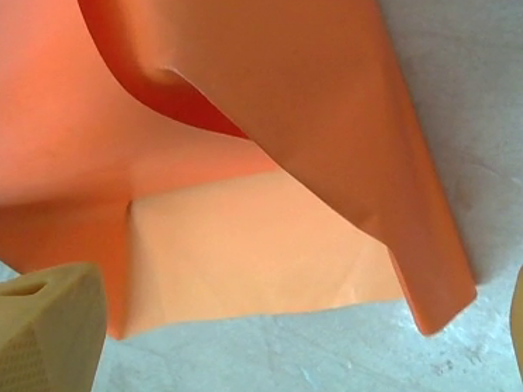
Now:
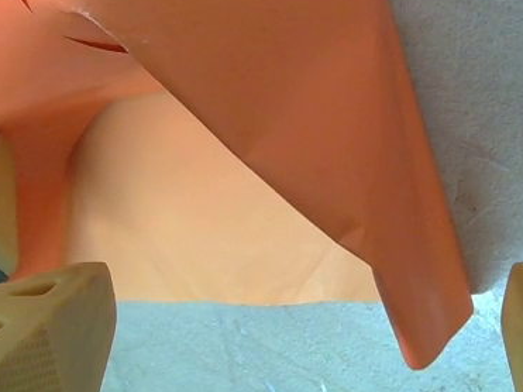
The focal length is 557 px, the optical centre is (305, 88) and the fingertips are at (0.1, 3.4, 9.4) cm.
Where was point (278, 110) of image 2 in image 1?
[307, 126]
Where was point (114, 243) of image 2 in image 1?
[173, 270]
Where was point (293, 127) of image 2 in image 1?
[320, 139]
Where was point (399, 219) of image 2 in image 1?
[406, 212]
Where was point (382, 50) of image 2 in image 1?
[390, 78]
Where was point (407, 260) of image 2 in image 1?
[414, 246]
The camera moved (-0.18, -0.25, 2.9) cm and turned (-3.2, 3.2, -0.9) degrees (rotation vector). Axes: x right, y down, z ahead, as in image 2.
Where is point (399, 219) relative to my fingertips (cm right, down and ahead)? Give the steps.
Match in image 1: (406, 212)
Lens distortion: small
With the camera's turn undone = (406, 212) rotated by (3.2, -3.2, 0.9) degrees = (372, 180)
Parallax in y = 180 - 219 = -39 px
Pixels from centre = 180 - 88 = 92 px
Depth = (focal length · move down - pixels from centre · move ahead) / parallax = (557 · (-0.25) - 92 · 2.9) / (-39) = (-139.25 - 266.8) / (-39) = -406.05 / (-39) = 10.4 cm
Right of the camera = (x - centre x) · depth / focal length = (399 - 305) · 10.4 / 557 = 1.8 cm
Down from the camera = (y - centre y) · depth / focal length = (219 - 88) · 10.4 / 557 = 2.4 cm
Offset = (right, down, depth) - fingertips = (1.8, 2.4, 10.4) - (0.1, 3.4, 9.4) = (1.7, -1.0, 1.0) cm
Would the fingertips close on that exact spot? maybe
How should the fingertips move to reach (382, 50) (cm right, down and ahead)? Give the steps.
Match in image 1: (390, 78)
Lens distortion: small
With the camera's turn undone = (390, 78) rotated by (3.2, -3.2, 0.9) degrees = (359, 48)
Parallax in x = 359 - 382 = -23 px
Pixels from centre = 359 - 305 = 54 px
Depth = (focal length · move right - pixels from centre · move ahead) / parallax = (557 · (-0.18) - 54 · 2.9) / (-23) = (-100.26 - 156.6) / (-23) = -256.86 / (-23) = 11.2 cm
Right of the camera = (x - centre x) · depth / focal length = (382 - 305) · 11.2 / 557 = 1.5 cm
Down from the camera = (y - centre y) · depth / focal length = (50 - 88) · 11.2 / 557 = -0.8 cm
Offset = (right, down, depth) - fingertips = (1.5, -0.8, 11.2) - (0.1, 3.4, 9.4) = (1.4, -4.2, 1.8) cm
Would the fingertips close on that exact spot? no
